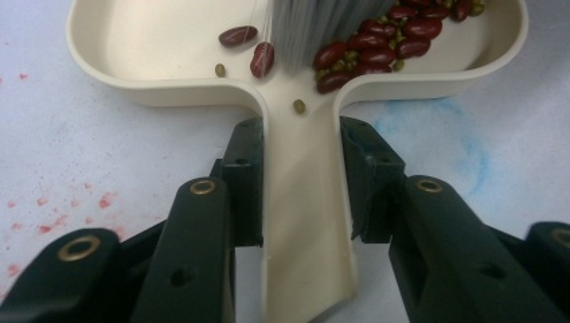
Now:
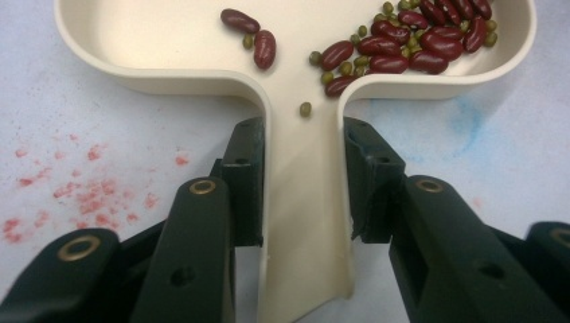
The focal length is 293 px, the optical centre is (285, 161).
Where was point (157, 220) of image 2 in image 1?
hidden
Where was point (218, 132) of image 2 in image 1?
hidden
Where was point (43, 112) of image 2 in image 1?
[62, 162]
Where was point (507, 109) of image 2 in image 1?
[520, 147]
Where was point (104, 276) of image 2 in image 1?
on the gripper
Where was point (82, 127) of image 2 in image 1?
[96, 175]
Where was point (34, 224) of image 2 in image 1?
hidden
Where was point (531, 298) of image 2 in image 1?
on the gripper
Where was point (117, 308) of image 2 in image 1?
on the gripper
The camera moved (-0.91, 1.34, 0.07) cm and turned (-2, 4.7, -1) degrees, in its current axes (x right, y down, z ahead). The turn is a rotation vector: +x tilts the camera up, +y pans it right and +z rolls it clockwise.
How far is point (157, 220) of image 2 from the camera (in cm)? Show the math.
In image 1: hidden, so can't triangulate
Depth by eye ≈ 10.4 cm
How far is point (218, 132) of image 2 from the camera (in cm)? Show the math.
In image 1: hidden, so can't triangulate
Depth by eye ≈ 11.2 cm
